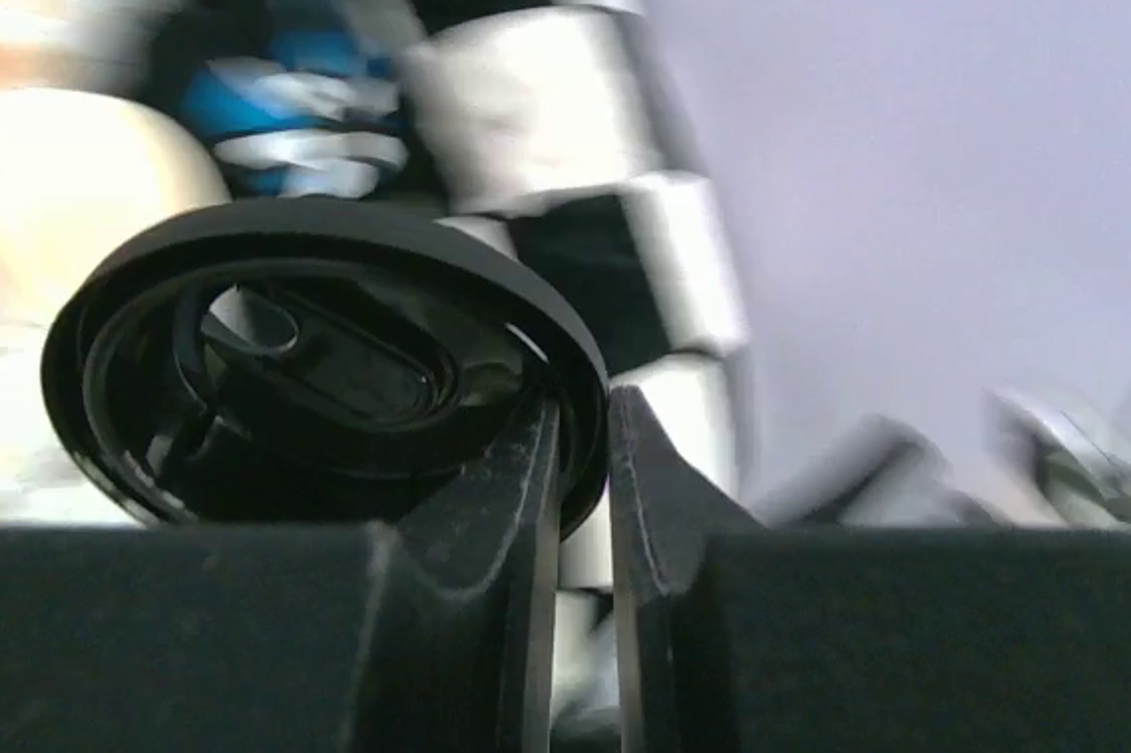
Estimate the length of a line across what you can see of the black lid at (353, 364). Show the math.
True span ≈ 8.4 cm
Edge pixels: (45, 354), (602, 373)
Apparent span = √((602 - 45)² + (373 - 354)²) = 557 px
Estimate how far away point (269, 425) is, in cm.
16.1
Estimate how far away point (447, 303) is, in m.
0.134
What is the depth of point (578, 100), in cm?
64.5
